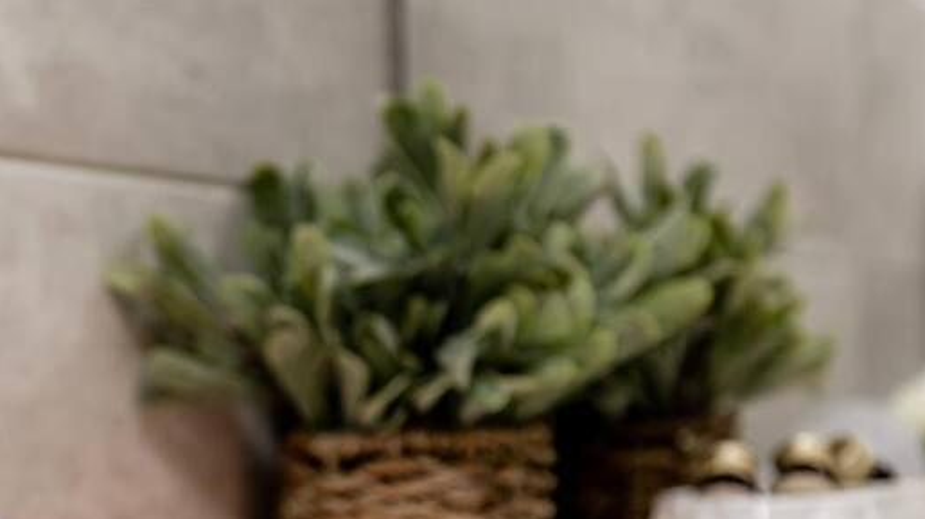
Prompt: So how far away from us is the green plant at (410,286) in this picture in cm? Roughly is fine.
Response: 72 cm.

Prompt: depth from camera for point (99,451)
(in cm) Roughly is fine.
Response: 74 cm.

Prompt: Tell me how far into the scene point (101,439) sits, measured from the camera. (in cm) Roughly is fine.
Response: 74 cm.

